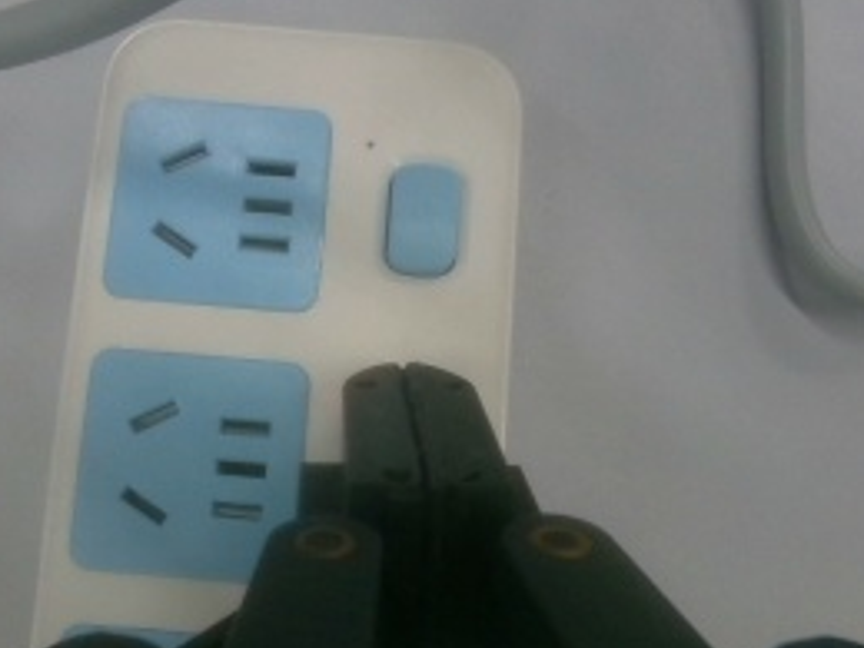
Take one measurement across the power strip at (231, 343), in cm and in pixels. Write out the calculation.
Actual size ~ 6.9 cm
Edges: (69, 326), (506, 373)
Size in pixels = sqrt((506 - 69)**2 + (373 - 326)**2) = 440 px
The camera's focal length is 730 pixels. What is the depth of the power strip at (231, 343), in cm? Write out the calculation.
Distance = focal length * actual size / size in pixels = 730 * 6.9 / 440 = 11.4 cm
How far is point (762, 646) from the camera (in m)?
0.14
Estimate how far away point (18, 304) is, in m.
0.14
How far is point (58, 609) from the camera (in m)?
0.11
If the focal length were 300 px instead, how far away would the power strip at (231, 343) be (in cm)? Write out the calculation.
Distance = focal length * actual size / size in pixels = 300 * 6.9 / 440 = 4.7 cm
